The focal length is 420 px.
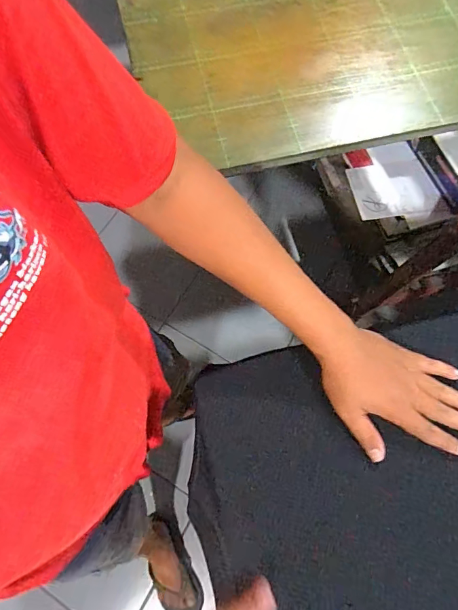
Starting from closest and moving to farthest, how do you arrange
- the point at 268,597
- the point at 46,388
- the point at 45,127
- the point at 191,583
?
1. the point at 45,127
2. the point at 46,388
3. the point at 268,597
4. the point at 191,583

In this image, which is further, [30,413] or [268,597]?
[268,597]

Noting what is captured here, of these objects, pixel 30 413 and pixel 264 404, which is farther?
pixel 264 404

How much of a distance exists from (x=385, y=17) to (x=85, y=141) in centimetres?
60.7

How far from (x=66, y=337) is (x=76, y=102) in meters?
0.148

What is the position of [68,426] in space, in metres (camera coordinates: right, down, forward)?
(-0.106, 0.079, 0.281)

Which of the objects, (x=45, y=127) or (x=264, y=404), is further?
(x=264, y=404)

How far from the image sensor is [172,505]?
123.4 centimetres

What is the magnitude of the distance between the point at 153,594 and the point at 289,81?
4.159ft

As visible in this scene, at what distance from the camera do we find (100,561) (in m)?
0.628

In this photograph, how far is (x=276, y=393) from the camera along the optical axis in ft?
1.549

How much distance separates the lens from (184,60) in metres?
0.612

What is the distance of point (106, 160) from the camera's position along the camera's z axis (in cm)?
27.6

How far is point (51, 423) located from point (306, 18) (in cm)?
68.0

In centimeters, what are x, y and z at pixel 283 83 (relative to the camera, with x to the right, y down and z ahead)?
(7.9, -32.9, 59.5)

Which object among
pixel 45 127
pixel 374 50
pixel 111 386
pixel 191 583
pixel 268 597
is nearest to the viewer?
pixel 45 127

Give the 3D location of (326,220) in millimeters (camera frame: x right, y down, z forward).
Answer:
(315, -284, 1344)

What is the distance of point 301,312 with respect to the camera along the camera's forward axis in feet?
1.330

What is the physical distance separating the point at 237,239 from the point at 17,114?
0.193 m

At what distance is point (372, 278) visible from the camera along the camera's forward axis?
1.191 m

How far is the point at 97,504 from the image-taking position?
351mm

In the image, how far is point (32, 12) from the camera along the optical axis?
0.675 feet

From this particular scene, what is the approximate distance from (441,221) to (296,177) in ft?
1.600
